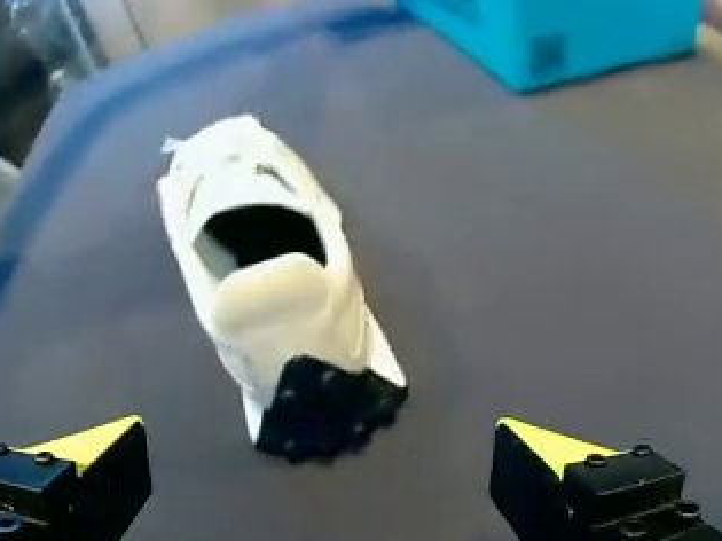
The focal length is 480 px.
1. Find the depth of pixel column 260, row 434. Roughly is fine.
10 inches
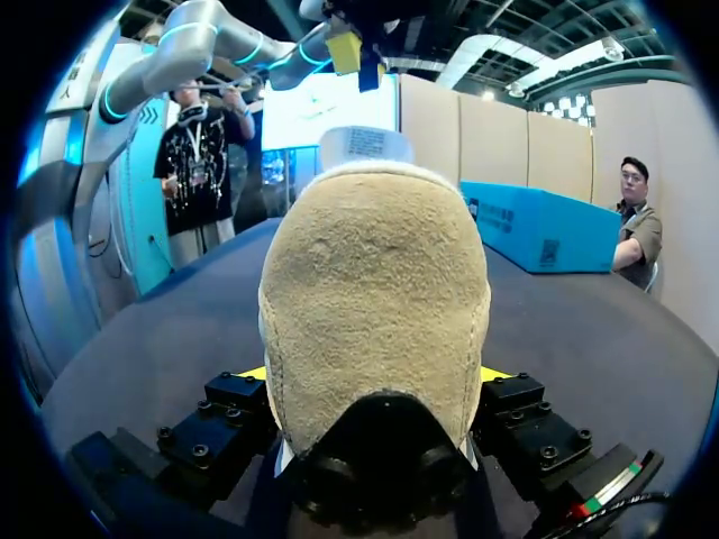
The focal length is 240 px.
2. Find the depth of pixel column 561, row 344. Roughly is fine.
7 inches
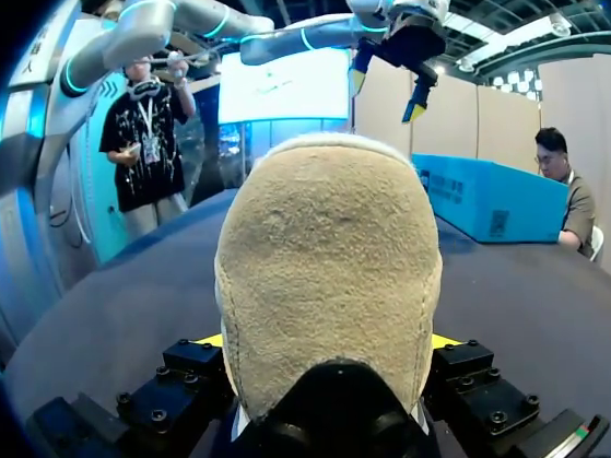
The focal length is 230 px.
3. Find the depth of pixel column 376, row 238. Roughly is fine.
2 inches
